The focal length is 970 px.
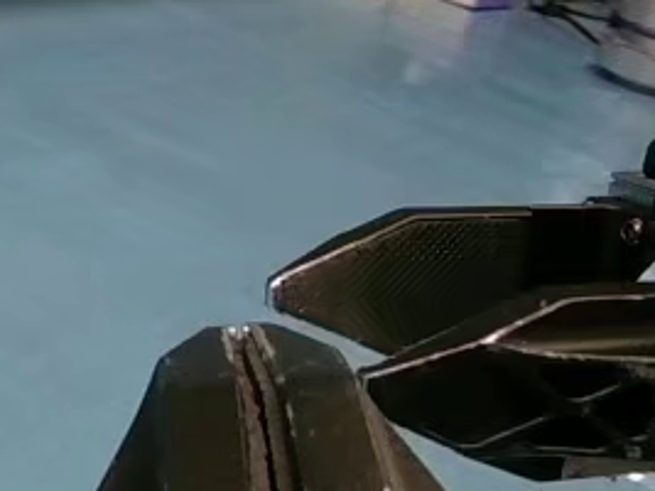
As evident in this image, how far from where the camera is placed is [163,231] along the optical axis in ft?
1.334

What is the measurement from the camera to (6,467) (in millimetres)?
259

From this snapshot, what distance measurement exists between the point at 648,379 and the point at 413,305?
0.050m

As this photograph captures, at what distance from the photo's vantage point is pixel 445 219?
0.578 feet

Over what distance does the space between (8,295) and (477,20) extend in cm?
66.5

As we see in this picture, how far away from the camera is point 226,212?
1.442ft

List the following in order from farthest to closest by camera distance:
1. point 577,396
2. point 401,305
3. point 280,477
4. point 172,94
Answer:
point 172,94 → point 401,305 → point 577,396 → point 280,477

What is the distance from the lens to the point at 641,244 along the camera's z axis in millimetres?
187

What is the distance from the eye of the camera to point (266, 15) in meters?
0.764

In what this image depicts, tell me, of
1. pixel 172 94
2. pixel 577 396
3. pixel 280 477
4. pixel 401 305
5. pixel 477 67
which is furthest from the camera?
pixel 477 67

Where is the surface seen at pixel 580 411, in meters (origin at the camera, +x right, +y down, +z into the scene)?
(0.032, 0.021, 0.132)

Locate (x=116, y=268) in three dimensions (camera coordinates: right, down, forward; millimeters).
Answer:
(-82, 9, 370)

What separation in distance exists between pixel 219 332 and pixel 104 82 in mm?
470

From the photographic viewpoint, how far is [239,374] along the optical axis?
0.084 meters

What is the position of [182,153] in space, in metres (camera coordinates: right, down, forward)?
(-0.072, -0.046, 0.480)

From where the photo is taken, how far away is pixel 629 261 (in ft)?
0.616

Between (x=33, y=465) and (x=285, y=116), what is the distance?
33.6 centimetres

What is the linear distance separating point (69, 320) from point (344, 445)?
0.270 metres

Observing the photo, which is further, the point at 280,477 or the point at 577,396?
the point at 577,396

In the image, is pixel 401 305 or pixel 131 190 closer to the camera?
pixel 401 305

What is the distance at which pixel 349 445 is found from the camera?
0.253ft

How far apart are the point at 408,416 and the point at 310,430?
2.11 inches

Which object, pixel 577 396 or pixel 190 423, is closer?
pixel 190 423
